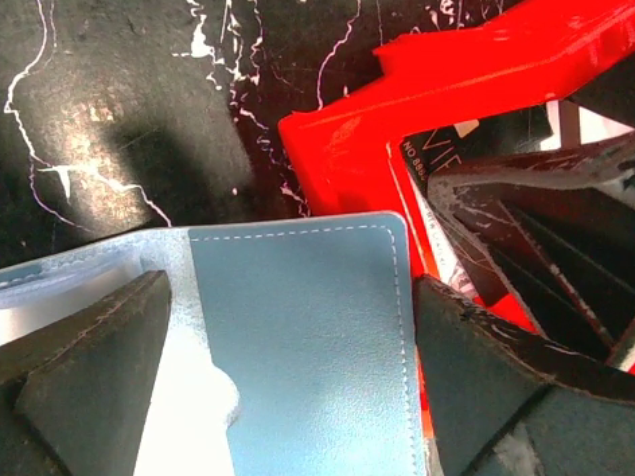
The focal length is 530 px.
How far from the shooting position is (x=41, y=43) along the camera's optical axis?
123mm

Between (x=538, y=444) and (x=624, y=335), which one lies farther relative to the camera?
(x=624, y=335)

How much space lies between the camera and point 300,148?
0.135 m

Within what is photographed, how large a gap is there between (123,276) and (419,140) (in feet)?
0.349

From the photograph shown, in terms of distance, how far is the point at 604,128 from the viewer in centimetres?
22.3

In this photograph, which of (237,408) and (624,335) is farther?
(237,408)

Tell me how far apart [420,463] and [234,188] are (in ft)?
0.319

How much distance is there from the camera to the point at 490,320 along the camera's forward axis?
0.109m

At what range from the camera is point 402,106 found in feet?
0.412

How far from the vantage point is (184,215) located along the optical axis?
0.155 meters

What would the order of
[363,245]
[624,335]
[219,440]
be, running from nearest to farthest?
[624,335] < [363,245] < [219,440]

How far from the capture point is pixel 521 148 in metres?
0.208

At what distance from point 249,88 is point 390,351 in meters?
0.087

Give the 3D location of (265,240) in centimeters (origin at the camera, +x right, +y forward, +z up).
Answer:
(-1.4, 13.9, 0.0)

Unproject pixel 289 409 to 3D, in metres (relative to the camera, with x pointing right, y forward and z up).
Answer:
(-0.008, 0.154, -0.050)

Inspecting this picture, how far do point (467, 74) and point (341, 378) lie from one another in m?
0.086

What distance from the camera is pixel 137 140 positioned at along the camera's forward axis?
142 mm

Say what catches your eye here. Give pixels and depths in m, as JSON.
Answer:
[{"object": "blue card holder", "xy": [306, 361], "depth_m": 0.149}, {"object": "counter", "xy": [63, 24], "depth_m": 0.125}]
